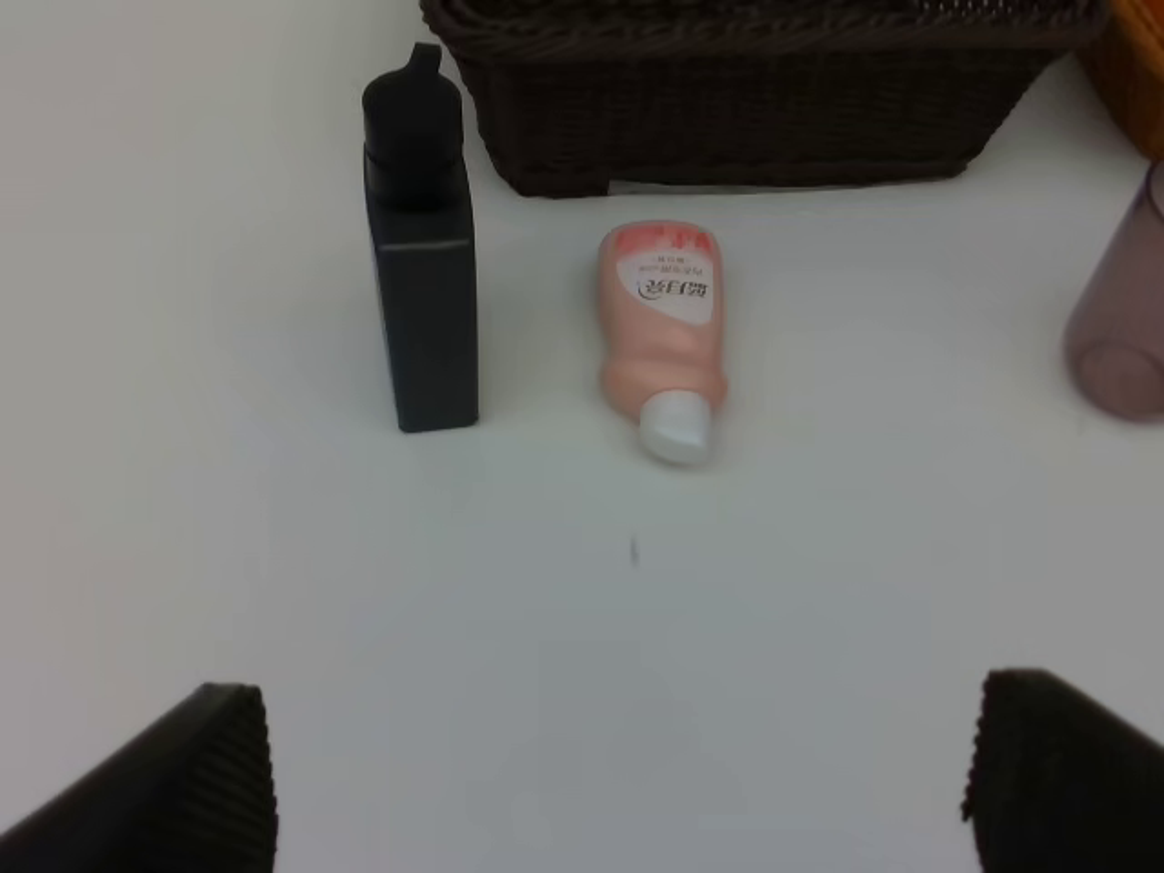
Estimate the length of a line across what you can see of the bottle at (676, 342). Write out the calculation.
Physical size ≈ 4.6 cm
Endpoints: (607, 344), (720, 341)
Size in pixels = √((720 - 607)² + (344 - 341)²) = 113 px
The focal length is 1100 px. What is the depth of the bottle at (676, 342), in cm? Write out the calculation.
Distance from the camera = focal length × physical size / size in pixels = 1100 × 4.6 / 113 = 44.8 cm
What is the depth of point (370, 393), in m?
0.456
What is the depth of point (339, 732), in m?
0.374
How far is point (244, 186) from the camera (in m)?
0.519
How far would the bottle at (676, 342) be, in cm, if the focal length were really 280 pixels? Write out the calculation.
Distance from the camera = focal length × physical size / size in pixels = 280 × 4.6 / 113 = 11.4 cm
